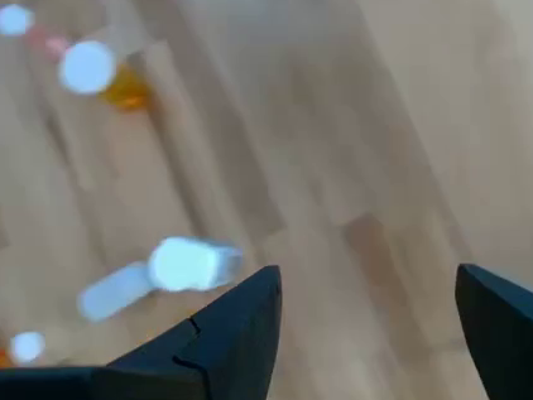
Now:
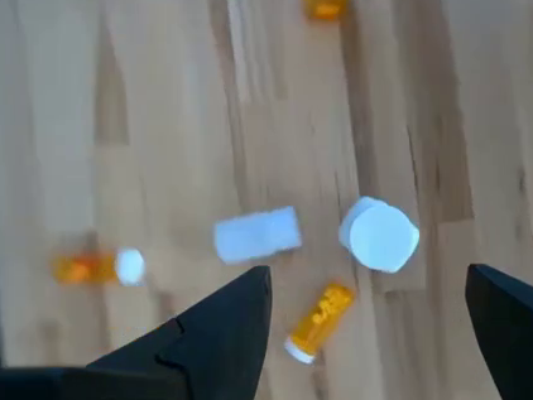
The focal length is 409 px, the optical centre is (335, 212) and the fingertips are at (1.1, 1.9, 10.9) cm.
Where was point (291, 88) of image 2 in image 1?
[121, 168]
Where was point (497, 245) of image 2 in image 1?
[311, 243]
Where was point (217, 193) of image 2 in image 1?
[83, 264]
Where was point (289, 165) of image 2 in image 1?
[133, 226]
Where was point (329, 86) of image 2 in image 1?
[148, 157]
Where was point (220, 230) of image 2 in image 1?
[87, 294]
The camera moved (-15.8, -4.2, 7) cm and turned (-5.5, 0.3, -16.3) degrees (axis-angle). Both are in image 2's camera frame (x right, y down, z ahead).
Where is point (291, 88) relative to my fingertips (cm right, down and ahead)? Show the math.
In image 1: (121, 168)
Lens distortion: small
Without the rotation = (121, 168) rotated by (5.5, -0.3, 16.3) degrees = (141, 68)
Parallax in x = 141 - 291 = -150 px
Pixels from centre = 141 - 335 = -194 px
Depth = (focal length * move right - pixels from centre * move ahead) / parallax = (409 * (-15.8) - (-194) * 7) / (-150) = (-6462.2 - (-1358)) / (-150) = -5104.2 / (-150) = 34.0 cm
Right of the camera = (x - centre x) * depth / focal length = (291 - 335) * 34.0 / 409 = -3.7 cm
Down from the camera = (y - centre y) * depth / focal length = (88 - 212) * 34.0 / 409 = -10.3 cm
From the fingertips = (right, down, depth) - fingertips = (-3.7, -10.3, 34.0) - (1.1, 1.9, 10.9) = (-4.8, -12.2, 23.1) cm
Is that point where the fingertips would close? no
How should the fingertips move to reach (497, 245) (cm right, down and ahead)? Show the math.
In image 1: (311, 243)
Lens distortion: small
Without the rotation = (311, 243) rotated by (5.5, -0.3, 16.3) degrees = (307, 196)
Parallax in x = 307 - 497 = -190 px
Pixels from centre = 307 - 335 = -28 px
Depth = (focal length * move right - pixels from centre * move ahead) / parallax = (409 * (-15.8) - (-28) * 7) / (-190) = (-6462.2 - (-196)) / (-190) = -6266.2 / (-190) = 33.0 cm
Right of the camera = (x - centre x) * depth / focal length = (497 - 335) * 33.0 / 409 = 13.1 cm
Down from the camera = (y - centre y) * depth / focal length = (245 - 212) * 33.0 / 409 = 2.7 cm
From the fingertips = (right, down, depth) - fingertips = (13.1, 2.7, 33.0) - (1.1, 1.9, 10.9) = (12.0, 0.8, 22.1) cm
Is that point where the fingertips would close? no
